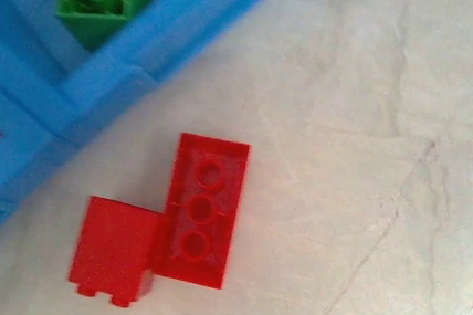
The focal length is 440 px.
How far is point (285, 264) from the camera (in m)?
0.203
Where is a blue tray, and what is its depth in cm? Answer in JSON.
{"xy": [156, 43], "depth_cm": 16.7}
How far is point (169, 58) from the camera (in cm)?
18.4
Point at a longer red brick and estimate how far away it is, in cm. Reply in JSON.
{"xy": [201, 210], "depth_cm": 18.9}
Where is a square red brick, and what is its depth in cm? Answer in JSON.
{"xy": [116, 250], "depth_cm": 18.3}
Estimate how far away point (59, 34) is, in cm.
22.7
